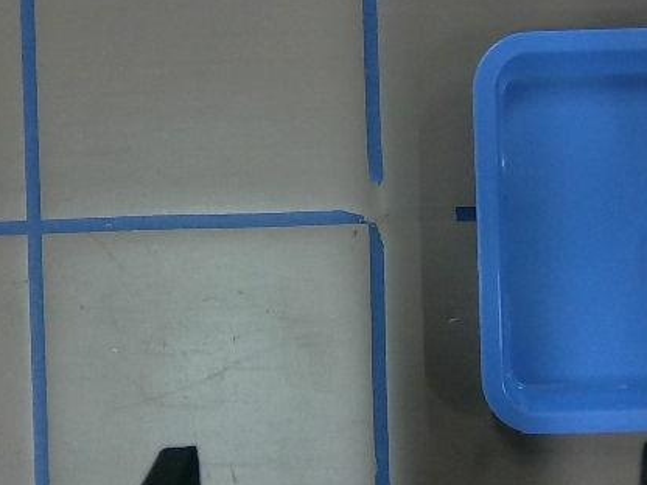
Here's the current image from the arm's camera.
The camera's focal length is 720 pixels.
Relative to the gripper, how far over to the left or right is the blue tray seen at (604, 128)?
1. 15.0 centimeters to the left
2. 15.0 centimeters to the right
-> 2. 15.0 centimeters to the right
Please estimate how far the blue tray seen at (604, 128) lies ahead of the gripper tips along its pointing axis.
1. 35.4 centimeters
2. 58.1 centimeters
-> 1. 35.4 centimeters
